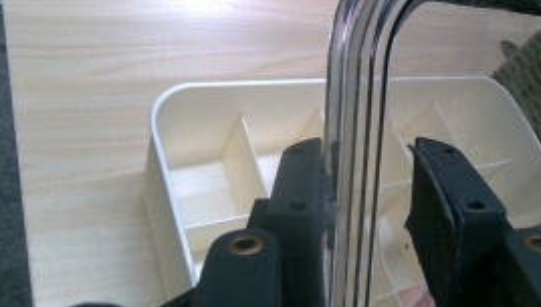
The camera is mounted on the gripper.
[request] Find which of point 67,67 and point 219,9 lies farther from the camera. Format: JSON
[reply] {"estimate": "point 219,9"}
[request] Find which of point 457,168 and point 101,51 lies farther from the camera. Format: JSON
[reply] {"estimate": "point 101,51"}
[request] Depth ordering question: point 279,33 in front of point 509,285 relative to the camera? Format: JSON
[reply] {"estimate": false}
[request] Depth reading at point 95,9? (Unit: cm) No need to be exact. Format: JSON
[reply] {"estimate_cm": 33}
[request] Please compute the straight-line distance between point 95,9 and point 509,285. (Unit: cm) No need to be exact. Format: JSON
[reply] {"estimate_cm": 33}
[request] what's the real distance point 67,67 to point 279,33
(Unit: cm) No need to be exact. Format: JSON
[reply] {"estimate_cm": 17}
